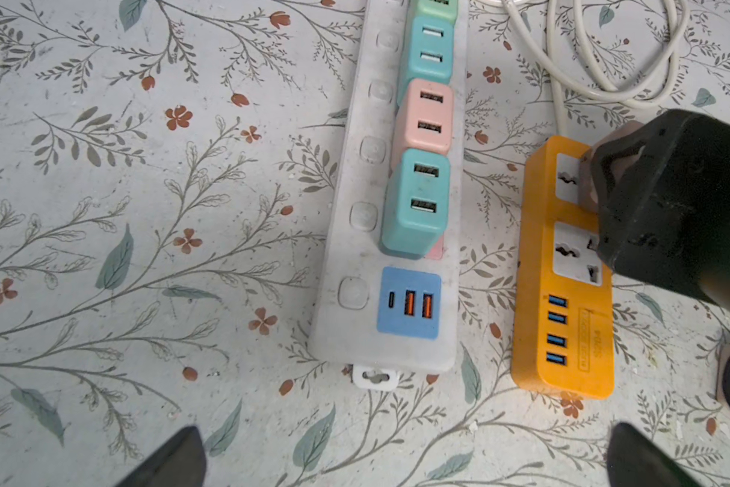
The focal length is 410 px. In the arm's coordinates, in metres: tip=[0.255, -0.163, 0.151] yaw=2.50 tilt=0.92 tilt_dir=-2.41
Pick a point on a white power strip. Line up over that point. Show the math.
White power strip: pixel (346, 338)
Going straight down, the gripper lands at: (342, 426)
Offset right in the image ≈ -0.004 m
Offset up in the image ≈ 0.038 m
Image right, in the arm's axes = (cos(yaw), sin(yaw)) = (cos(2.50), sin(2.50)) = (-0.801, 0.598)
Image up, in the arm's axes = (-sin(yaw), cos(yaw)) = (-0.598, -0.801)
Move = offset right × image right + offset up × image up = -0.004 × (-0.801, 0.598) + 0.038 × (-0.598, -0.801) = (-0.020, -0.033) m
New position = tip + move = (0.255, -0.163) + (-0.020, -0.033) = (0.235, -0.196) m
Distance to move = √((-0.020)² + (-0.033)²) = 0.039 m
Lined up before moving (within 0.02 m)? 0.039 ≥ 0.02, so no
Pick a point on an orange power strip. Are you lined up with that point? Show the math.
Orange power strip: pixel (562, 330)
Going straight down, the gripper lands at: (342, 426)
Offset right in the image ≈ 0.120 m
Offset up in the image ≈ 0.045 m
Image right, in the arm's axes = (cos(yaw), sin(yaw)) = (cos(2.50), sin(2.50)) = (-0.801, 0.598)
Image up, in the arm's axes = (-sin(yaw), cos(yaw)) = (-0.598, -0.801)
Move = offset right × image right + offset up × image up = 0.120 × (-0.801, 0.598) + 0.045 × (-0.598, -0.801) = (-0.123, 0.036) m
New position = tip + move = (0.255, -0.163) + (-0.123, 0.036) = (0.132, -0.127) m
Distance to move = √((-0.123)² + 0.036²) = 0.128 m
Lined up (within 0.02 m)? 0.128 ≥ 0.02, so no
